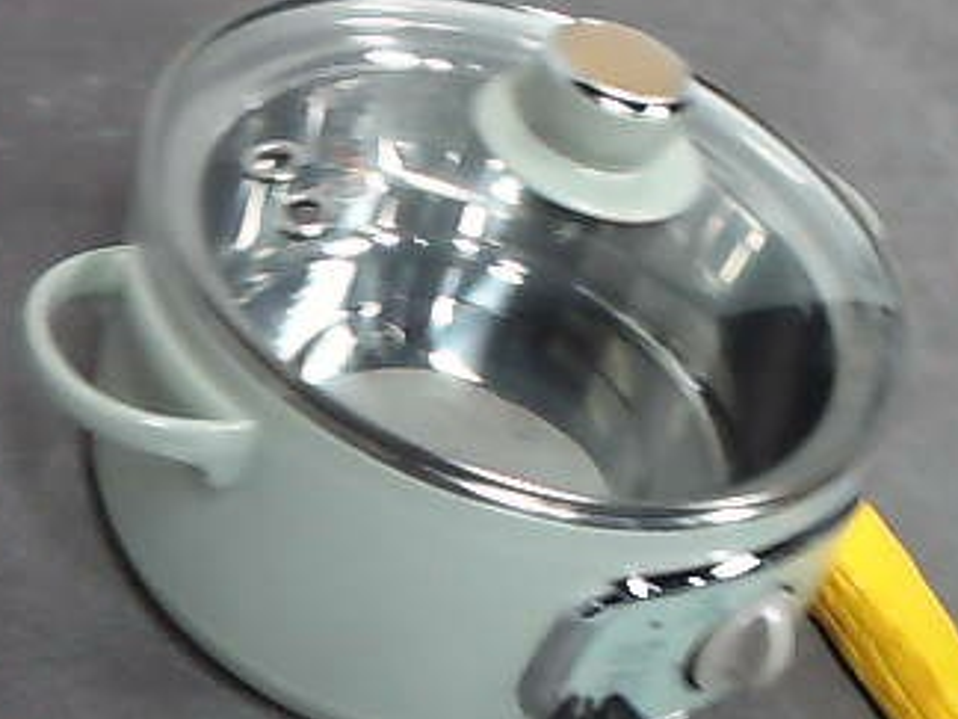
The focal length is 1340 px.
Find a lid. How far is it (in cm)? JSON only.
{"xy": [424, 252], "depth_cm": 49.6}
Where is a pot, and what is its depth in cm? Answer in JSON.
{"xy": [483, 395], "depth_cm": 52.3}
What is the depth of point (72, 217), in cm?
53.9
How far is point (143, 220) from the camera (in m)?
0.355
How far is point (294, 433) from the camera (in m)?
0.329
